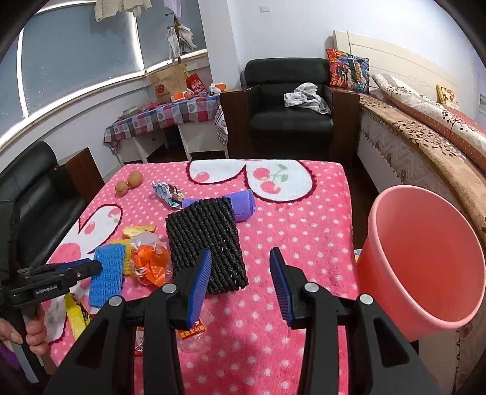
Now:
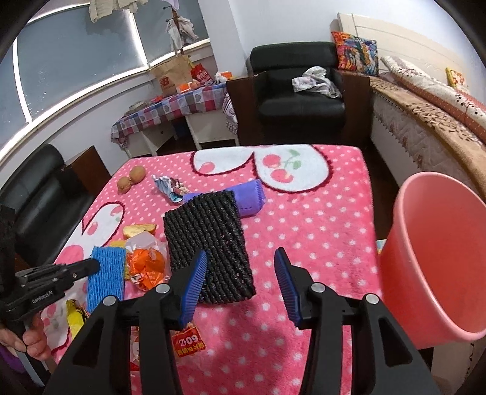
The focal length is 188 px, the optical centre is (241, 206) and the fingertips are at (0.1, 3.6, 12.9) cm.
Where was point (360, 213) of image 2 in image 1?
[339, 221]
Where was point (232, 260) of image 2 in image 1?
[229, 255]
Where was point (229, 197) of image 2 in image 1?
[227, 203]
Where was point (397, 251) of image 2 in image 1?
[370, 251]
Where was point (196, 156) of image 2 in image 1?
[192, 166]
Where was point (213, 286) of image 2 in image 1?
[211, 278]
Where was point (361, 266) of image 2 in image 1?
[339, 264]
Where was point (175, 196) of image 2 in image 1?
[173, 201]
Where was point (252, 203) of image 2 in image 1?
[244, 210]
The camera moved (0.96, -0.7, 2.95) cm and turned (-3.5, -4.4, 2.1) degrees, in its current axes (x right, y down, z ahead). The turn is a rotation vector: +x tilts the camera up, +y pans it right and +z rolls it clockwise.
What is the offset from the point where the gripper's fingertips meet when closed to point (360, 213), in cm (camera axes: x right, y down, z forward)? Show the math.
Match in image 1: (339, 221)
Lens distortion: too large to triangulate
Depth: about 17.4 cm
Right of the camera: about 12.9 cm
Down from the camera: about 0.8 cm
Offset = (right, down, depth) - fingertips = (12.9, 0.8, 17.4) - (0.1, 3.6, 12.9) = (12.8, -2.8, 4.5) cm
Would closing now pinch that exact spot? no
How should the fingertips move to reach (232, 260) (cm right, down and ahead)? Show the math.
Match in image 1: (229, 255)
Lens distortion: small
Without the rotation = (229, 255) rotated by (3.5, 4.4, -2.1) degrees = (245, 243)
Parallax in y = 243 - 260 = -17 px
Pixels from centre = 243 - 206 = 37 px
Depth = (focal length * move down - pixels from centre * move ahead) / parallax = (188 * (-0.7) - 37 * 2.95) / (-17) = (-131.6 - 109.15) / (-17) = -240.75 / (-17) = 14.2 cm
Right of the camera: about -0.7 cm
Down from the camera: about 4.3 cm
Offset = (right, down, depth) - fingertips = (-0.7, 4.3, 14.2) - (0.1, 3.6, 12.9) = (-0.8, 0.7, 1.3) cm
Would closing now pinch that exact spot? maybe
